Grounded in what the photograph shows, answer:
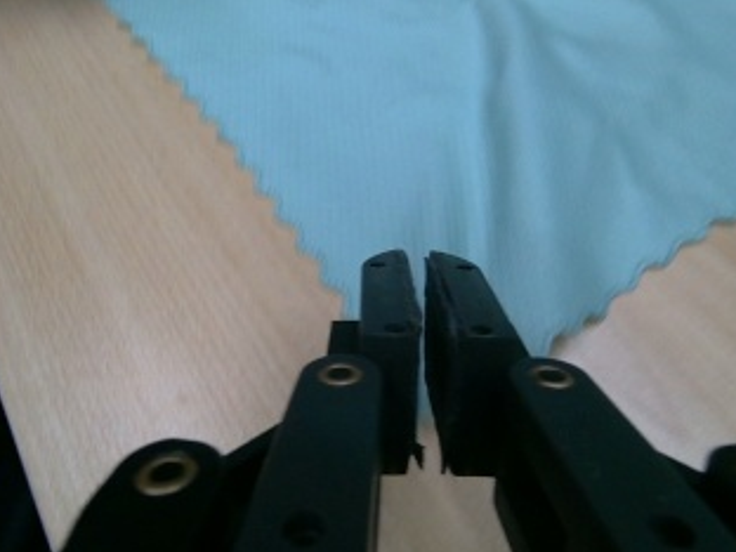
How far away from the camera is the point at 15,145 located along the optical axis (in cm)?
17.7

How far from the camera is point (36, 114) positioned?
18.4 centimetres

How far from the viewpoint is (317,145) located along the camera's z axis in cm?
17.1

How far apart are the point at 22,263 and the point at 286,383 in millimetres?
90

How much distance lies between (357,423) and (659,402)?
0.322 feet

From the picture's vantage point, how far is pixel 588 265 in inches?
5.70

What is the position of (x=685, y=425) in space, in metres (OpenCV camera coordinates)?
(0.076, 0.036, 0.122)

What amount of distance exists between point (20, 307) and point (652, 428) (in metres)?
0.171

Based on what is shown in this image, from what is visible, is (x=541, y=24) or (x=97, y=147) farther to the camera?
(x=541, y=24)

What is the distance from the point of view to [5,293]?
5.83 inches

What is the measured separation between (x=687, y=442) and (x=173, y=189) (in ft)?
0.524

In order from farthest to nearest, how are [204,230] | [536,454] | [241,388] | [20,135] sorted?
1. [20,135]
2. [204,230]
3. [241,388]
4. [536,454]

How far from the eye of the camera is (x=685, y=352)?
13.1 cm

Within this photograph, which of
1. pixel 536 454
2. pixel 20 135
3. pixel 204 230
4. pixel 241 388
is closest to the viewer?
pixel 536 454

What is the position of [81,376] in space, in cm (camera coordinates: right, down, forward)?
(-7.5, 2.6, 13.4)

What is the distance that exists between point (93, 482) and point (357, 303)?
7.7 centimetres

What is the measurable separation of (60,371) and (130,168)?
7.0cm

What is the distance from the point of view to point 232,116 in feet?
0.589

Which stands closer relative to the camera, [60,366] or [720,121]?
[60,366]

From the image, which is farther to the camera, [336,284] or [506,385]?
[336,284]

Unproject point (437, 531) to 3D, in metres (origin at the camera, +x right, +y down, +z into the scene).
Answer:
(0.015, 0.057, 0.113)

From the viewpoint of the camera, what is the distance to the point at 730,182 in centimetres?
15.7

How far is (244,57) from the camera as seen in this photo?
19.5 centimetres
